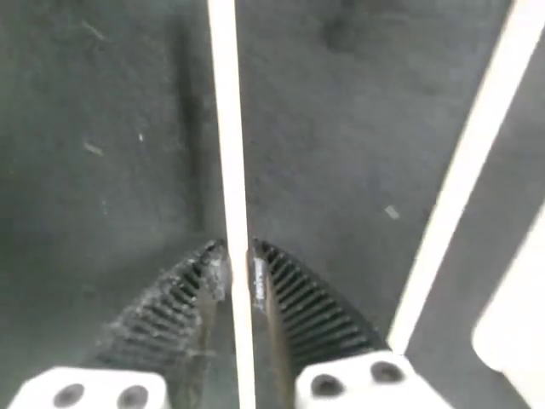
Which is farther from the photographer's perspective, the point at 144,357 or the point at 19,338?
the point at 19,338

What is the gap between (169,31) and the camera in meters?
0.12

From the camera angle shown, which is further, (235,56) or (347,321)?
(235,56)

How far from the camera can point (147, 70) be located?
0.394ft

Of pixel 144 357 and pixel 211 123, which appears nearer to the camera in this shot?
pixel 144 357

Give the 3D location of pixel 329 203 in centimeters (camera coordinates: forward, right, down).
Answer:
(14.1, 2.3, 0.2)

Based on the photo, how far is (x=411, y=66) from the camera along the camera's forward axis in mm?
125

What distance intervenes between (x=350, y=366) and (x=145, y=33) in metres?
0.11

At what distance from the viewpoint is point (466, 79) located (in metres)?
0.13

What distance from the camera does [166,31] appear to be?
116 millimetres

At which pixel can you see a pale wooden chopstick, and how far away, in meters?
[226, 128], 0.119 meters

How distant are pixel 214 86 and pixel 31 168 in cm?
6.7

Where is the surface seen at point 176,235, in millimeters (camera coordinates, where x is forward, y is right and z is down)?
(141, -33, 13)

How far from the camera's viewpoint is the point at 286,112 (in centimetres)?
12.8

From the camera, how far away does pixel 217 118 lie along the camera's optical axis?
0.13 meters

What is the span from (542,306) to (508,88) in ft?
0.33

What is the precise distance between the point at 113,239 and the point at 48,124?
44 millimetres

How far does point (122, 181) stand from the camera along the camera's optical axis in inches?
5.20
